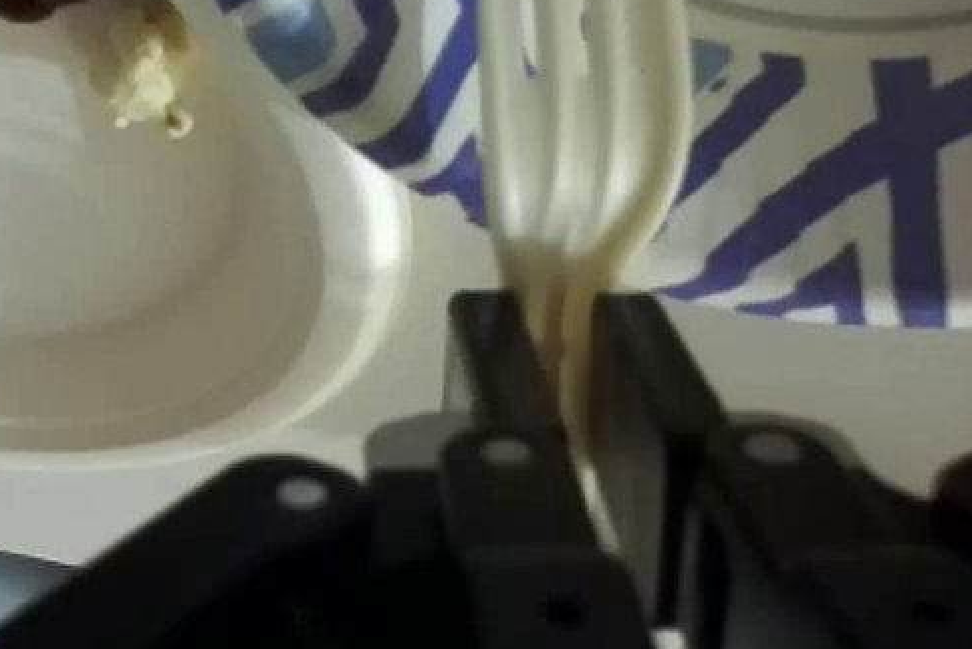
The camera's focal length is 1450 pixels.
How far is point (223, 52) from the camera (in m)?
0.202
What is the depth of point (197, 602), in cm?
10.5
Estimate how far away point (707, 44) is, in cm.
19.0
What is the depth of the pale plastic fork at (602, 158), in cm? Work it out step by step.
True span ≈ 2.3 cm
Edge pixels: (485, 165), (687, 154)
Span in pixels = √((687 - 485)² + (165 - 154)²) = 202 px
Depth = focal length × true span / span in pixels = 1450 × 2.3 / 202 = 16.5 cm
